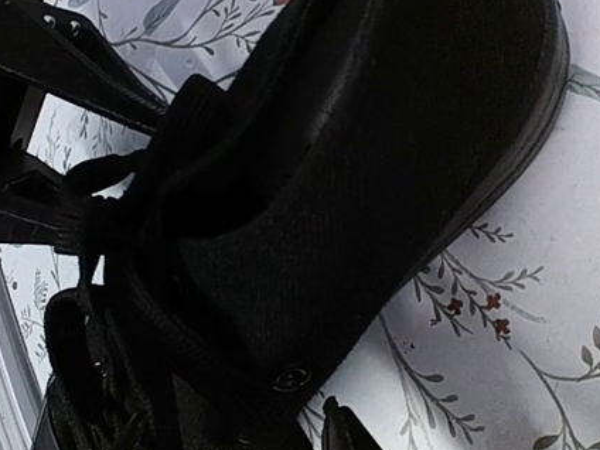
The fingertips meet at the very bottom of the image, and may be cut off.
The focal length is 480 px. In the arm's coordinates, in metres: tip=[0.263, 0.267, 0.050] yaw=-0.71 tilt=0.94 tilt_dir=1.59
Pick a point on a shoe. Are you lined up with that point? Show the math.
Shoe: pixel (292, 194)
Spot straight below the gripper: (242, 431)
Gap right in the picture ≈ 0.026 m
Gap up in the picture ≈ 0.046 m
Picture right, in the arm's axes = (cos(yaw), sin(yaw)) = (cos(-0.71), sin(-0.71)) = (0.758, -0.652)
Picture up, in the arm's axes = (-sin(yaw), cos(yaw)) = (0.652, 0.758)
Move = gap right · picture right + gap up · picture up = 0.026 · (0.758, -0.652) + 0.046 · (0.652, 0.758) = (0.050, 0.018) m
New position = tip + move = (0.263, 0.267) + (0.050, 0.018) = (0.313, 0.285) m
Distance to move = √(0.050² + 0.018²) = 0.053 m
Lined up (within 0.02 m)? 0.053 ≥ 0.02, so no
